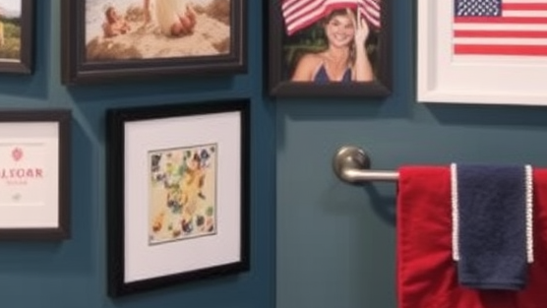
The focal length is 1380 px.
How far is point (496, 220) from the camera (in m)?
1.912
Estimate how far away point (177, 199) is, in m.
1.932
